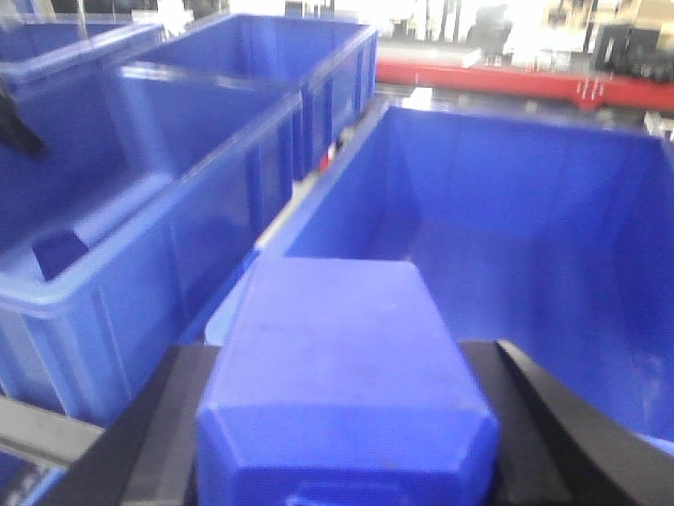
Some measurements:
What distance is the open bin at [530, 210] from the camera at? Report lengths in cm.

Approximately 70.0 centimeters

quick q: the spot at pixel [320, 125] under 100 centimeters from the cam? True or false?

True

What's the camera's distance to the spot at pixel [611, 227]? Report lengths in cm.

Approximately 67.7 centimeters

Based on this photo, what's the distance between the open bin at [530, 210] and the spot at pixel [611, 227]? Report lengths in cm.

Approximately 10.0 centimeters

In three-dimensional space, how far apart are the spot at pixel [85, 453] and the spot at pixel [320, 125]? Report lengths in cm.

Approximately 79.5 centimeters

What distance is the spot at pixel [85, 453] from the camera at? Report lengths in cm.

Approximately 7.8 centimeters

Give an estimate of the distance between the spot at pixel [645, 144] and the spot at pixel [361, 90]. Report lengths in cm.

Approximately 55.5 centimeters

